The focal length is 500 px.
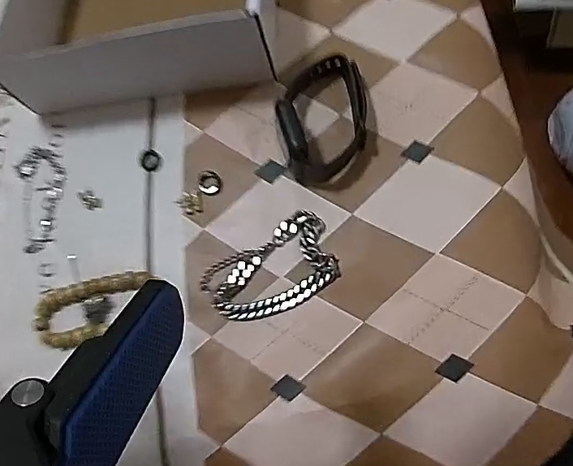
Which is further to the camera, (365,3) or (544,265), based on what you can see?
(365,3)

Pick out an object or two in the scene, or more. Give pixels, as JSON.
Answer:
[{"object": "beige bead bracelet", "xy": [86, 309]}, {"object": "small ring", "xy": [209, 183]}, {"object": "chunky silver chain", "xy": [273, 273]}, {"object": "thin silver necklace", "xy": [41, 192]}, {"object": "black ring", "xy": [148, 159]}, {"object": "black watch band", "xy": [325, 118]}]

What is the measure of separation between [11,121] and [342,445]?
299mm

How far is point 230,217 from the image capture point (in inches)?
10.89

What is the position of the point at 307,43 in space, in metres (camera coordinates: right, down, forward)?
(0.011, -0.116, 0.294)

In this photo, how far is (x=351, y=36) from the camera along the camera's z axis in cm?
29.0

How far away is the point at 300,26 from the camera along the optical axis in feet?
0.977

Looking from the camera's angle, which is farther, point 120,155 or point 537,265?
point 120,155

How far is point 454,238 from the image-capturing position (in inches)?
9.63

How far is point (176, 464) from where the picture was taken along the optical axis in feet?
0.820

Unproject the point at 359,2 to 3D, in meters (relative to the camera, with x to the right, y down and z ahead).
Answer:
(0.044, -0.148, 0.295)

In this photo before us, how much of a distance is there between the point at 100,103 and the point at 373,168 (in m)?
0.180

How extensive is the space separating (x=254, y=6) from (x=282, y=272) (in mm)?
135

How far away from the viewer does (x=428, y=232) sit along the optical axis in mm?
250

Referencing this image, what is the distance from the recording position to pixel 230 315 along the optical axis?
0.862 feet

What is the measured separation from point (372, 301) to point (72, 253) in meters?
0.179

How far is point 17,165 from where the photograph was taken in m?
0.309

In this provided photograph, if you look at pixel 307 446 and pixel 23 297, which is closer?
pixel 307 446
